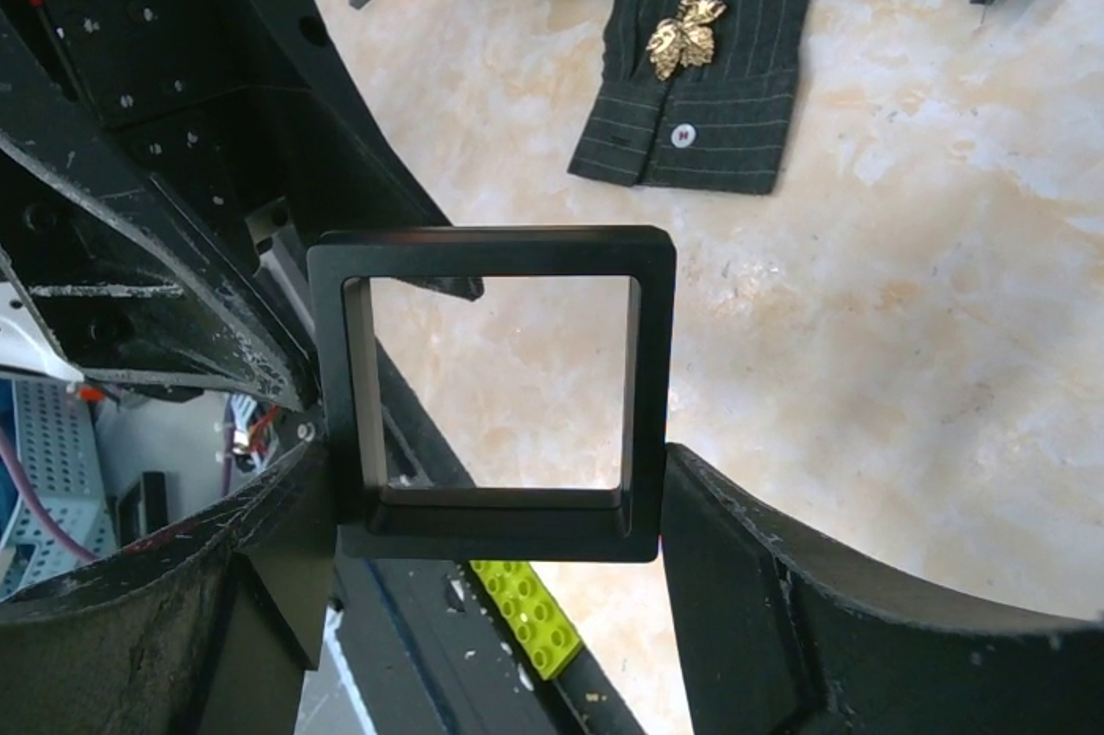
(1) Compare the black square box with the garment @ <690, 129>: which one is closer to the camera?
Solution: black square box
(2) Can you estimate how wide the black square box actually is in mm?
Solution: 66
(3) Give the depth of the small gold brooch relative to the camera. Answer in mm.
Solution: 334
